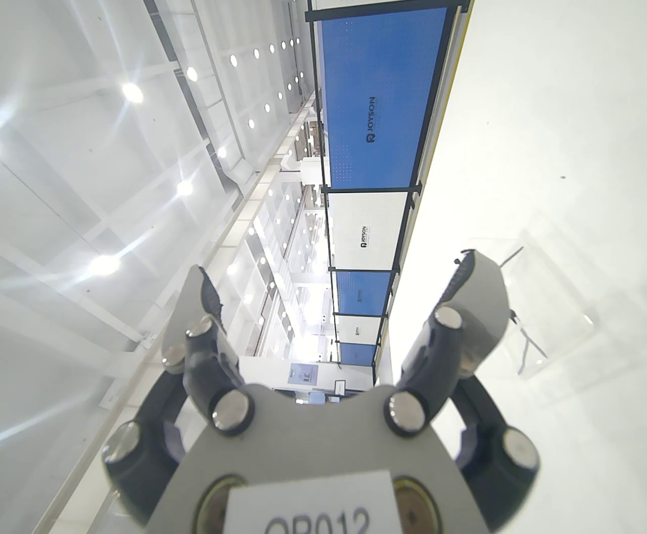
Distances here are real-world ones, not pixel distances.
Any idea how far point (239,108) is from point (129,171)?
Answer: ~3.387 m
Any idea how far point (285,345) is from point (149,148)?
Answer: ~5.741 m
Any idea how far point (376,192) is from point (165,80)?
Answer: ~4.758 m
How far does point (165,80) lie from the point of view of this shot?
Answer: Somewhere near 4.237 m.
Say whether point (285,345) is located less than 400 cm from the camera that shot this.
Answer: no
